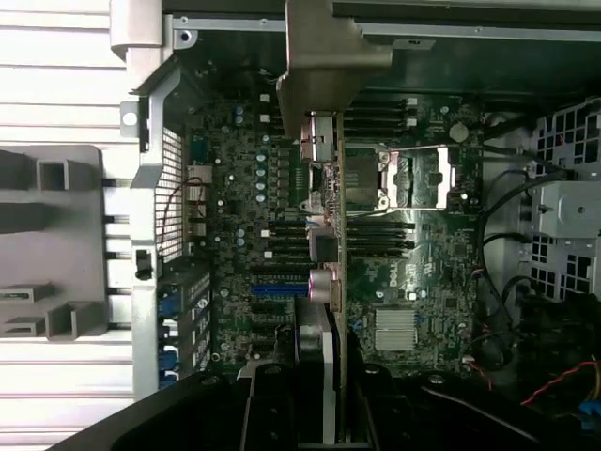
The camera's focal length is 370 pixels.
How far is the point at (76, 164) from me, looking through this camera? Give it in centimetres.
~36.7 cm
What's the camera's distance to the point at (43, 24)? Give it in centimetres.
~38.7 cm
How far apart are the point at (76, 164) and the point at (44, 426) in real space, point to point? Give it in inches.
~11.7 in
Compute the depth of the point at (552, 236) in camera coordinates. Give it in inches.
~12.4 in
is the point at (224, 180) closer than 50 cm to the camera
yes
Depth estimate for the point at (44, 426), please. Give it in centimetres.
~41.3 cm
